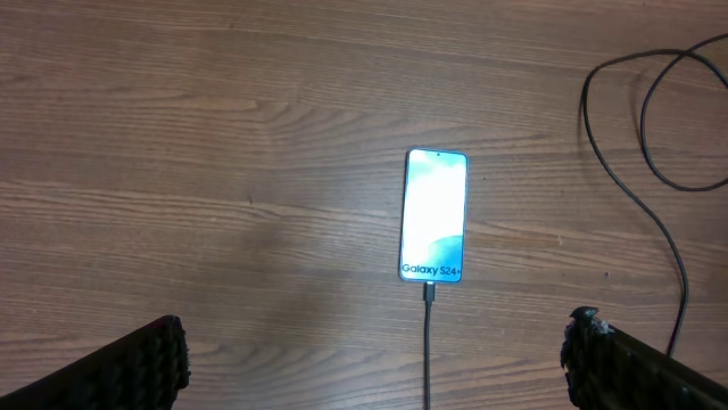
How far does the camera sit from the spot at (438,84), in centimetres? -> about 47.1 centimetres
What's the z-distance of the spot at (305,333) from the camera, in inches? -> about 16.7 inches
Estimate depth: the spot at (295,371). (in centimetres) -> about 41.8 centimetres
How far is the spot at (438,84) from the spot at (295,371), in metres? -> about 0.387 metres
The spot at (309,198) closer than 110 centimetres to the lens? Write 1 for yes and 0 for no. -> 1
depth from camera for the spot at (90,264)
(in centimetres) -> about 40.8 centimetres
